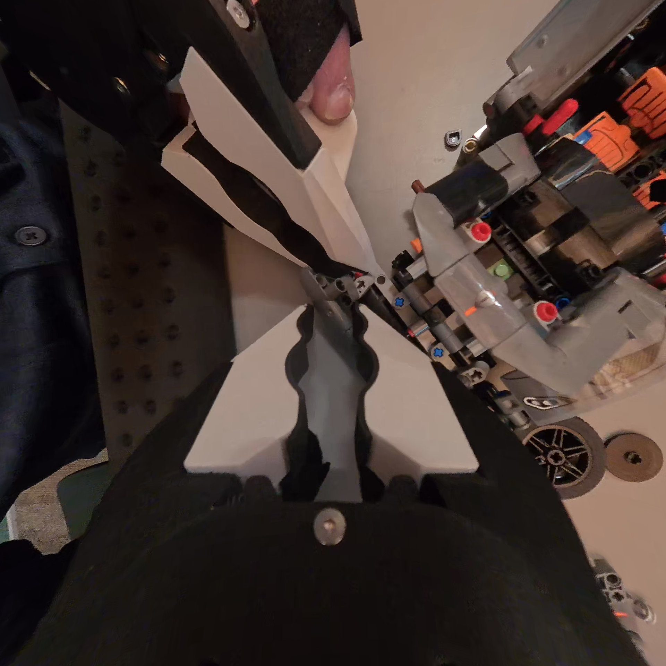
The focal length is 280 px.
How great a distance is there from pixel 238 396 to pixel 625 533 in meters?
0.20

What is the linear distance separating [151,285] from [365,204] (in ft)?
0.45

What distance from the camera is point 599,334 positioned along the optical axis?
0.263 feet

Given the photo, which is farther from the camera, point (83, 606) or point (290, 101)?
point (290, 101)

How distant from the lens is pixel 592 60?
96 mm

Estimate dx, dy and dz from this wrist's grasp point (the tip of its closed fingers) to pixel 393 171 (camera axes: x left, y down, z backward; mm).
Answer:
(-34, -76, -5)

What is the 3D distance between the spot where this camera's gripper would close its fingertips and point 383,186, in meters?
0.07

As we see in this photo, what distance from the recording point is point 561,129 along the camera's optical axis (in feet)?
0.41

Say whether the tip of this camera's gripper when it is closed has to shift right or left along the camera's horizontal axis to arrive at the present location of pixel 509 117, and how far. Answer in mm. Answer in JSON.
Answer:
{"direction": "right", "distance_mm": 69}

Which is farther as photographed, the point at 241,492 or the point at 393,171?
the point at 393,171

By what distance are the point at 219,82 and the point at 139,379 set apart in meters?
0.16

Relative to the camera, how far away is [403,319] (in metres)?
0.14

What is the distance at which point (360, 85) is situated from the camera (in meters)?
0.16

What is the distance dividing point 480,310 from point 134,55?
0.404ft

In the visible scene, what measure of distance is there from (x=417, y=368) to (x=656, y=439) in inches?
5.63

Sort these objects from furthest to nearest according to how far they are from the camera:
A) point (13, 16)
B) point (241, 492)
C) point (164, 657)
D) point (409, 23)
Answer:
1. point (409, 23)
2. point (13, 16)
3. point (241, 492)
4. point (164, 657)

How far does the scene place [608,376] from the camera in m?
0.10

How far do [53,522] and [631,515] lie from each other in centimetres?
173.5

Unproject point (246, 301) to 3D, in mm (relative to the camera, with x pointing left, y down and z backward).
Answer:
(56, -20, -180)

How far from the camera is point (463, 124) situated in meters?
0.15

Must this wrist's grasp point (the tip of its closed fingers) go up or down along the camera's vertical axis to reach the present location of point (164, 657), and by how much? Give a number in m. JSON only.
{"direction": "down", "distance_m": 0.057}

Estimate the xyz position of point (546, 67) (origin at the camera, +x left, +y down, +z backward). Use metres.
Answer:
(-0.079, -0.098, -0.103)

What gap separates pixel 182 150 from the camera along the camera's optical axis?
0.372 feet

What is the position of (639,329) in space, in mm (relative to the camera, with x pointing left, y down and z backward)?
(-92, -1, -84)

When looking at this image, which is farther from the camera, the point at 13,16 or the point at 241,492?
the point at 13,16

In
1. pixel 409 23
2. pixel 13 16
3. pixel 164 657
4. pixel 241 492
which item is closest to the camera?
pixel 164 657

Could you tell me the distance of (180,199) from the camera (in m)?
0.17
